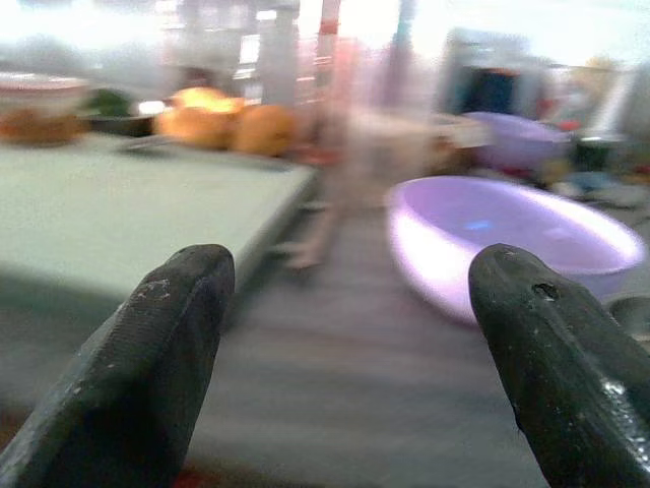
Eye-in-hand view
farther from camera: the spot at pixel (415, 99) than the spot at pixel (572, 94)? Answer yes or no. -> No.
Need the camera-distance difference: the lilac bowl at (508, 235) minus the spot at pixel (337, 399). Report lengths in inches. Just the number. -> 4.0
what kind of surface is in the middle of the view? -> a greyish, streaky flat surface
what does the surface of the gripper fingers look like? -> they're black and scuffed, with small pale specks and scratches.
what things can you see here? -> there are purple bowls, some round orange things, a pale green board or tabletop, a lidded container and a blurry mix of other items.
